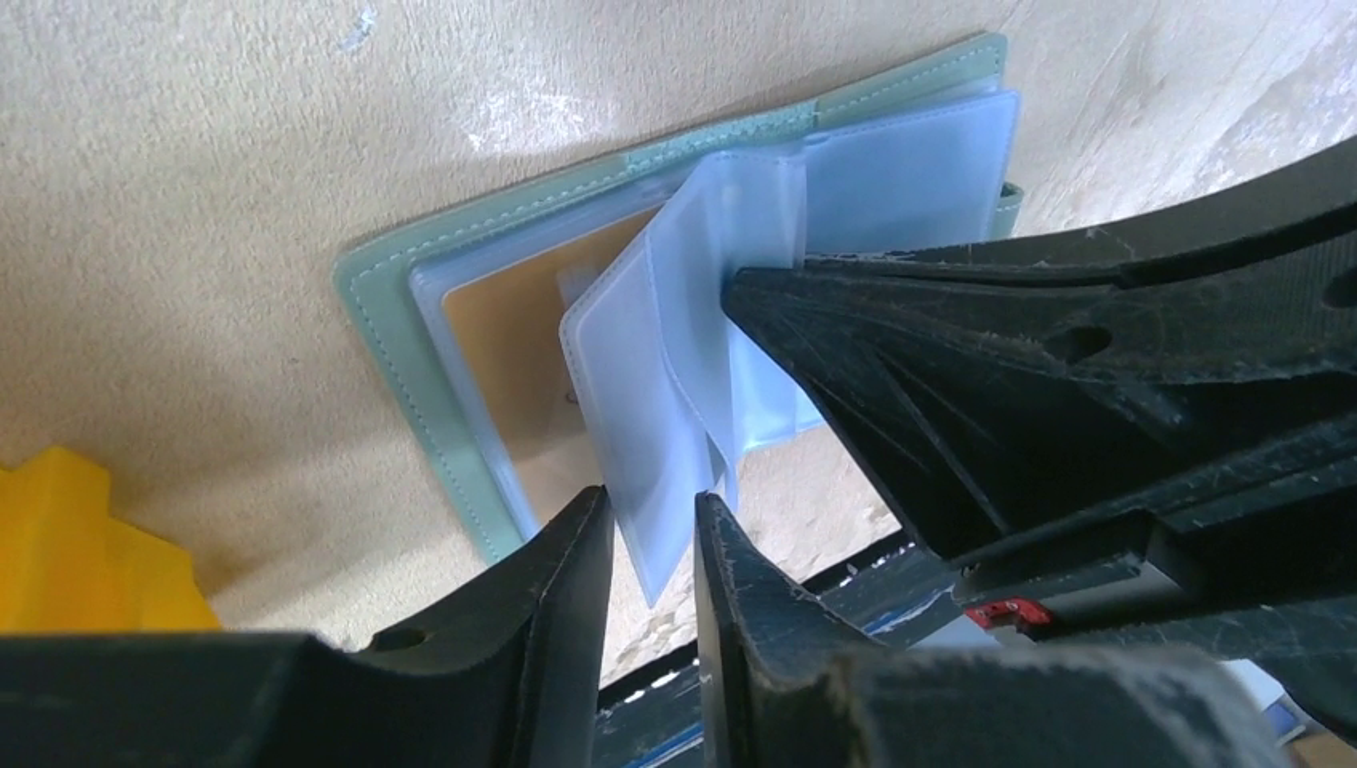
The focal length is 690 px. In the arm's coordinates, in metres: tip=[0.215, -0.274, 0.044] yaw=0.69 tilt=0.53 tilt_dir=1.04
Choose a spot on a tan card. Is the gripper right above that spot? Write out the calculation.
Tan card: pixel (512, 344)
Going straight down, the gripper lands at: (648, 496)
Offset right in the picture ≈ -0.017 m
Offset up in the picture ≈ 0.027 m
Picture right, in the arm's axes = (cos(yaw), sin(yaw)) = (cos(0.69), sin(0.69)) = (0.771, 0.637)
Picture up, in the arm's axes = (-sin(yaw), cos(yaw)) = (-0.637, 0.771)
Move = offset right · picture right + offset up · picture up = -0.017 · (0.771, 0.637) + 0.027 · (-0.637, 0.771) = (-0.030, 0.010) m
New position = tip + move = (0.215, -0.274) + (-0.030, 0.010) = (0.185, -0.264) m
Length of the move = √((-0.030)² + 0.010²) = 0.032 m
Lined up (within 0.02 m)? 0.032 ≥ 0.02, so no
